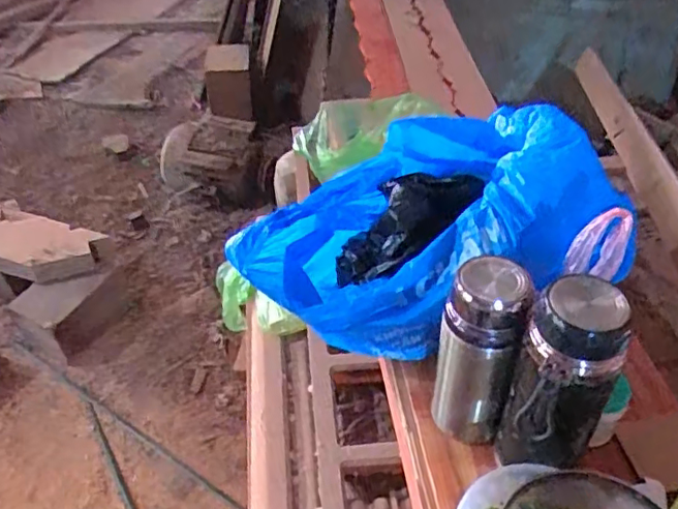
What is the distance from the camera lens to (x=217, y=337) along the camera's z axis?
1869mm

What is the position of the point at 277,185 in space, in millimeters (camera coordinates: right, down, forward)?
(-204, -228, 2045)

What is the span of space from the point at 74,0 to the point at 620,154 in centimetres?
215.5

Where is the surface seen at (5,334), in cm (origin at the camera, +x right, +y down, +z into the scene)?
(-100.5, 24.2, 186.2)

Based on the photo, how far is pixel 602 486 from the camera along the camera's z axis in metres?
0.66

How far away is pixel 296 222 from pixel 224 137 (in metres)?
1.40

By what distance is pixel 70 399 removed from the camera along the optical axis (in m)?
1.71

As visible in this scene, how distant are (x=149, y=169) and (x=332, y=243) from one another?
162.2 centimetres

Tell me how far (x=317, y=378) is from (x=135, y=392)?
0.84 meters

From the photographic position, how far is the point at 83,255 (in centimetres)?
177.5

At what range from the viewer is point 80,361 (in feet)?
5.91

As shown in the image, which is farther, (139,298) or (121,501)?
(139,298)

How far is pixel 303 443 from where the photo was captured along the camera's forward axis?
1.03 m

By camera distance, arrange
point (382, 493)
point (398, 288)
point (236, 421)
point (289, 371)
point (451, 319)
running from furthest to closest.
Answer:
point (236, 421) → point (289, 371) → point (382, 493) → point (398, 288) → point (451, 319)

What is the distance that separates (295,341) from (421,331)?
0.42m

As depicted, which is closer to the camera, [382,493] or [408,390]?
[408,390]

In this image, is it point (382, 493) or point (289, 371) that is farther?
point (289, 371)

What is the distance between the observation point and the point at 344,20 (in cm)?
278.9

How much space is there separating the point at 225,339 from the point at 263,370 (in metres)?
0.70

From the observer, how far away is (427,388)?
859 millimetres

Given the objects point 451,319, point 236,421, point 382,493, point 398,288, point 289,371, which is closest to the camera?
point 451,319

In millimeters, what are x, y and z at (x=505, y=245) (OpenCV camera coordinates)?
(218, -11, 805)

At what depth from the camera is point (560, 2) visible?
226.9cm
